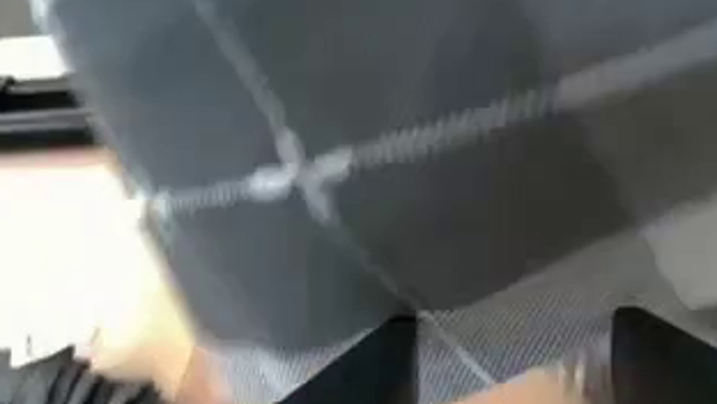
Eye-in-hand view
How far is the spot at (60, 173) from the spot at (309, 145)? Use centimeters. around 52 cm
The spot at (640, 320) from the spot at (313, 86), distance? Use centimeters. around 5 cm
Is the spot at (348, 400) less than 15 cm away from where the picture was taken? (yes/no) yes
